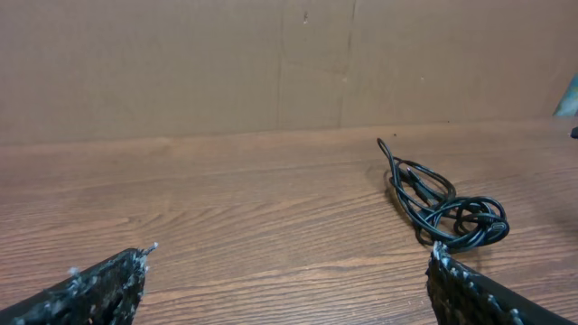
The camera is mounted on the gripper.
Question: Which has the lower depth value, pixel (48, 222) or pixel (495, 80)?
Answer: pixel (48, 222)

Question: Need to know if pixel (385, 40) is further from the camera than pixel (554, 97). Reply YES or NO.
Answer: NO

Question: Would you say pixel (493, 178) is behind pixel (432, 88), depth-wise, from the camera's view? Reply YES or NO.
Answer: NO

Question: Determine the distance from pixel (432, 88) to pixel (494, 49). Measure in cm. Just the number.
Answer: 17.3

